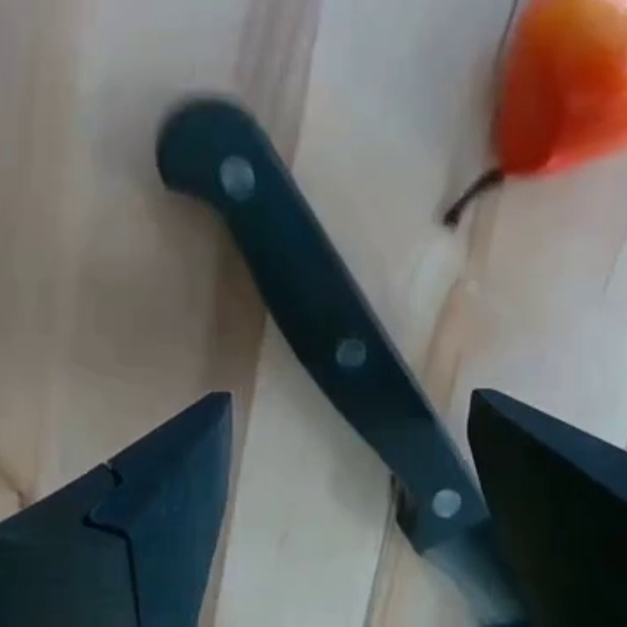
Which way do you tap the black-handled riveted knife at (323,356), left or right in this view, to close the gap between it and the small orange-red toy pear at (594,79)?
right
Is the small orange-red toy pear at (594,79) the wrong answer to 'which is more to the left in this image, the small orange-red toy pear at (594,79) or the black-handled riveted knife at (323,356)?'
yes
